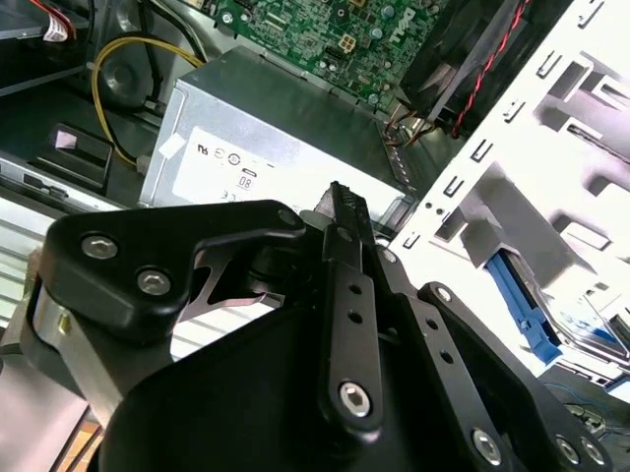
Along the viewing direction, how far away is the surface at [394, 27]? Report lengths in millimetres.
About 295 mm.

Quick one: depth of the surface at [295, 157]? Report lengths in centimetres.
About 20.8 cm.

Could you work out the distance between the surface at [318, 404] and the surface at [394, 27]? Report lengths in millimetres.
Roughly 304 mm in a straight line.

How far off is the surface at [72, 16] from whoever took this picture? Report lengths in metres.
Maybe 0.294 m.

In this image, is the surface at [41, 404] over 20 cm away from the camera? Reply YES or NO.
YES

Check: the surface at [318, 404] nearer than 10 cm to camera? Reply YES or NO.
YES

